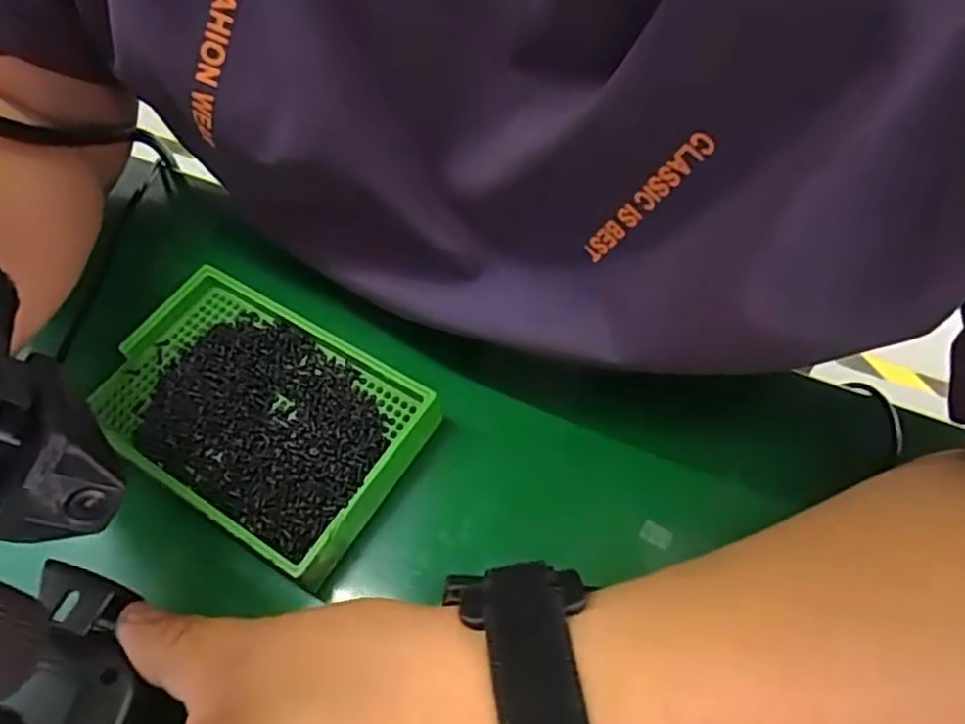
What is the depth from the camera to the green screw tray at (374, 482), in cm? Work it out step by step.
Edge pixels: (137, 327), (384, 501)
Real size across the view ≈ 13.3 cm
Apparent size = sqrt((384 - 137)^2 + (501 - 327)^2) = 302 px
Focal length ≈ 670 px
Depth = focal length * real size / apparent size = 670 * 13.3 / 302 = 29.5 cm
